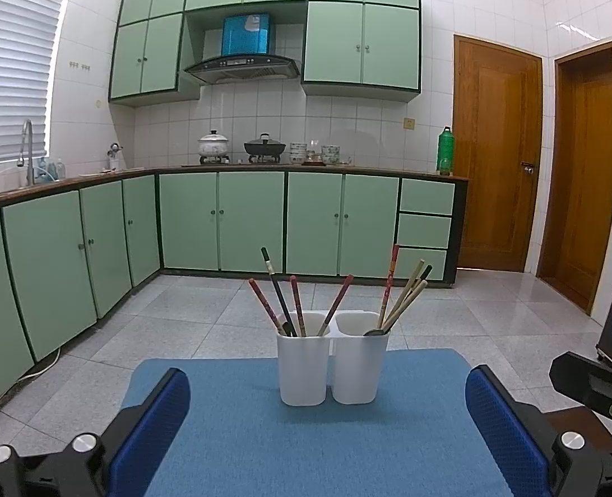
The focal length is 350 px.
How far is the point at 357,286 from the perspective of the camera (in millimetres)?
2265

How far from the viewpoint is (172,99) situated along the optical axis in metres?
2.481

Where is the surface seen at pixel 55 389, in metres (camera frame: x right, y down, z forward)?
(-1.046, 0.551, 1.049)

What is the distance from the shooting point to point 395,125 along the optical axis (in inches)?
98.45

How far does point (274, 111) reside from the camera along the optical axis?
8.373 ft

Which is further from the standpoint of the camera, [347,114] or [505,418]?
[347,114]

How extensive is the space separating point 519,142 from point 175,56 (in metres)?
2.804

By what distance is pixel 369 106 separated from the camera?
2482mm

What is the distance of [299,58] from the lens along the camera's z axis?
241.8 centimetres

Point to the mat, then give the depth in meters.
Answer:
(305, 493), 0.302 meters

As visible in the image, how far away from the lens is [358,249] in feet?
7.353

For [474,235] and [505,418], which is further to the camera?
[474,235]

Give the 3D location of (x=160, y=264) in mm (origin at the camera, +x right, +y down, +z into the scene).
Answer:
(-1074, 108, 2378)

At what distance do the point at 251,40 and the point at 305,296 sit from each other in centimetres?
185.2

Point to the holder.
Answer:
[330, 365]

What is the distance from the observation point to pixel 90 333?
1504mm

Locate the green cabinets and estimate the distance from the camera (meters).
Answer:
[248, 222], 2.260 meters

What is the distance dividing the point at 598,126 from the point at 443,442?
278.4 cm

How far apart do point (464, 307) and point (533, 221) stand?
1.357 meters

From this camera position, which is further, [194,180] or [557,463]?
[194,180]
